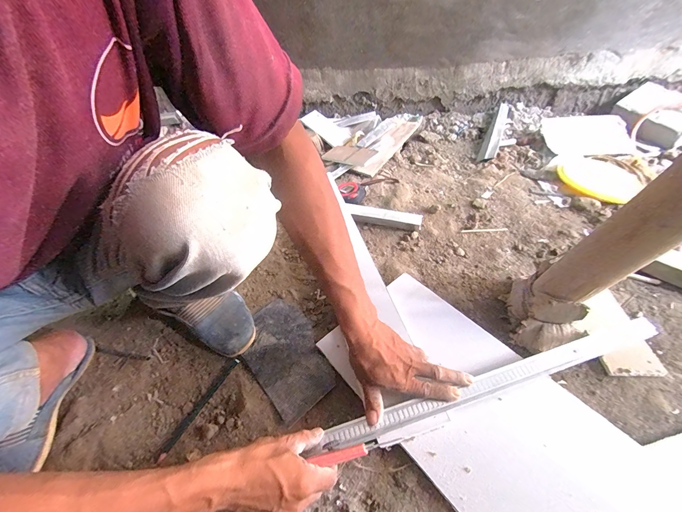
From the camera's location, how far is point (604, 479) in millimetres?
351

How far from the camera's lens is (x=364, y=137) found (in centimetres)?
98.1

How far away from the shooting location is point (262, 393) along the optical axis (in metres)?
0.462

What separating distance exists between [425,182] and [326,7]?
0.628m

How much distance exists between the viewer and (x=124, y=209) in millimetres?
208

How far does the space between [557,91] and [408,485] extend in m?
1.305

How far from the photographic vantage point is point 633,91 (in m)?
1.012

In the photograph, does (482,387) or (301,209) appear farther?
(482,387)

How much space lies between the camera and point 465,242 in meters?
0.676

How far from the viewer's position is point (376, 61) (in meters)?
1.002

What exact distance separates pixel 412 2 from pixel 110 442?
1271mm

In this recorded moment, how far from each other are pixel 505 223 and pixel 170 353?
29.90 inches

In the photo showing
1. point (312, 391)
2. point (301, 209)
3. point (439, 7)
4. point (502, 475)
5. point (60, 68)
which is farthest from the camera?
point (439, 7)

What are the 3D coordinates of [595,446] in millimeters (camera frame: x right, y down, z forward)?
(317, 237, 372)

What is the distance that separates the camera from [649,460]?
0.360 metres

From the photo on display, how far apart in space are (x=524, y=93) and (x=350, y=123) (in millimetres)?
629

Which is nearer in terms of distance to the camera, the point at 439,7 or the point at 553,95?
the point at 439,7

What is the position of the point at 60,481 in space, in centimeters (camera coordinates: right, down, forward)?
(-21.6, 17.4, 23.0)

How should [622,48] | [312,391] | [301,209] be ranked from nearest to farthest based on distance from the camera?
[301,209] < [312,391] < [622,48]

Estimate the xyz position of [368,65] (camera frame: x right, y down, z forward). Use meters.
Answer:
(0.093, -0.644, 1.011)

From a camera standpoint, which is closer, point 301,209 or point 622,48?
point 301,209

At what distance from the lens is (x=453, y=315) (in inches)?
19.84

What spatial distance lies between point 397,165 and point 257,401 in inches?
29.31
